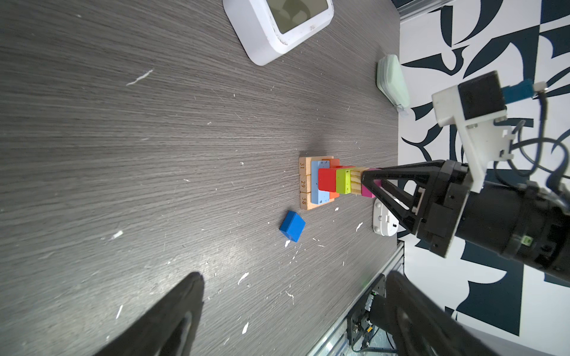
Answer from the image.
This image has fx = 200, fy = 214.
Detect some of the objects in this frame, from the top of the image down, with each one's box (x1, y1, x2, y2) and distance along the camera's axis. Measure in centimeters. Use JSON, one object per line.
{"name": "white digital clock", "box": [223, 0, 334, 66], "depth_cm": 19.3}
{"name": "wooden block", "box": [299, 156, 334, 175], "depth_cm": 29.2}
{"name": "light blue block", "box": [311, 161, 330, 205], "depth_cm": 29.7}
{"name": "red block", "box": [318, 168, 336, 192], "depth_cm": 28.3}
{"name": "wooden block", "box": [300, 175, 311, 193], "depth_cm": 29.5}
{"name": "wooden block", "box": [300, 192, 334, 210], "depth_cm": 29.9}
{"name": "blue cube", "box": [280, 211, 305, 242], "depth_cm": 27.4}

